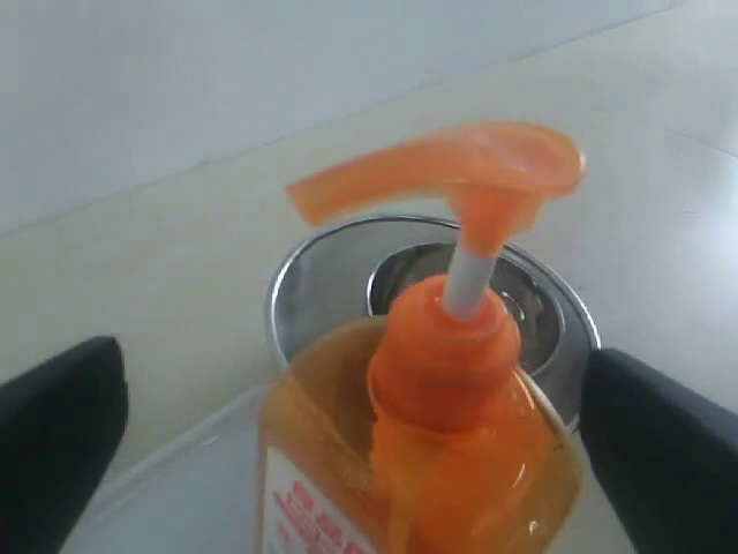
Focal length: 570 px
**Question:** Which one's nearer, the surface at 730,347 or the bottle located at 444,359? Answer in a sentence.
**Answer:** I'd say the bottle located at 444,359.

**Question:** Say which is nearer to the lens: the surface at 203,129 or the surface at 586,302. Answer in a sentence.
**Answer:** The surface at 586,302 is closer to the camera.

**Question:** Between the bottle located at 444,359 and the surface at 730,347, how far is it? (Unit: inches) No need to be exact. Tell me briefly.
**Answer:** Straight line: 18 inches.

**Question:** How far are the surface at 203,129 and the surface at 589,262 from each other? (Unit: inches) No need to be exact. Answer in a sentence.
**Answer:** That's roughly 17 inches.

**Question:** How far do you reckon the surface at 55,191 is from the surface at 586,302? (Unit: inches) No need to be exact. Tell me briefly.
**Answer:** Estimated: 20 inches.

